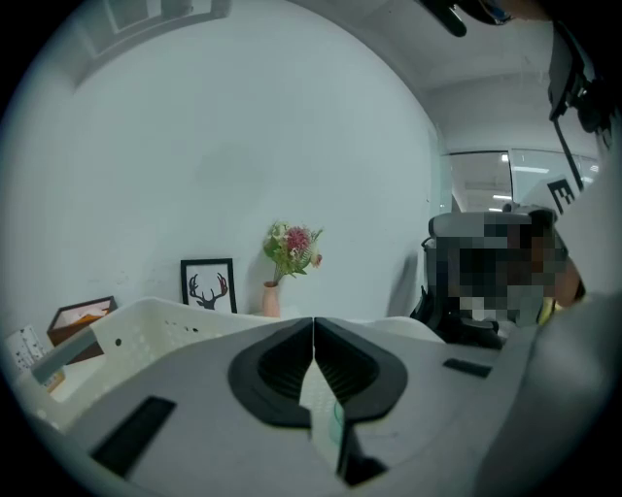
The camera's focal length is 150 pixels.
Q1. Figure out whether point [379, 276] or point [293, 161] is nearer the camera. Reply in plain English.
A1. Comparing point [293, 161] and point [379, 276], the smaller distance from the camera belongs to point [293, 161].

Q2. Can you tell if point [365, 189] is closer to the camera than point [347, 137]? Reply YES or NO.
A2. NO.

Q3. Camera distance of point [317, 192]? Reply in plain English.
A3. Point [317, 192] sits 49.2 centimeters from the camera.

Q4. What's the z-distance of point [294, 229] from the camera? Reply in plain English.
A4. Point [294, 229] appears at a camera distance of 33.5 centimeters.

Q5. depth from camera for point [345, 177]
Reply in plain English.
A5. In this image, the depth of point [345, 177] is roughly 54.2 centimeters.

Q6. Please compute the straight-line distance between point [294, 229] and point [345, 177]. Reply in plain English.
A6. Between point [294, 229] and point [345, 177], the distance is 35.9 centimeters.

